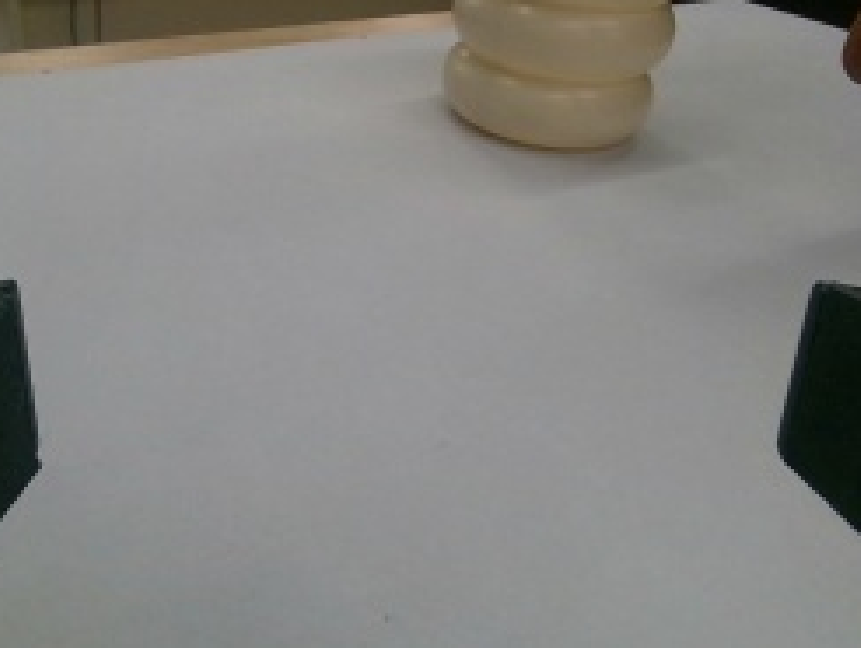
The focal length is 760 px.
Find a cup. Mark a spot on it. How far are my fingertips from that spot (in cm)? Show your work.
Where the fingertips would meet: pixel (393, 308), depth ≈ 11.2 cm
Cup: pixel (572, 22), depth ≈ 32.7 cm
Ahead = object depth - fingertip depth = 32.7 - 11.2 = 21.5 cm
Right of the fingertips ≈ 9.6 cm
Down from the fingertips ≈ -11.9 cm
Distance = √(ahead² + right² + down²) = √(21.5² + 9.6² + (-11.9)²) = 26.4 cm
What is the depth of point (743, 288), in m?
0.273
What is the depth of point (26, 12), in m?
1.476
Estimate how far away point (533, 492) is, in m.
0.188
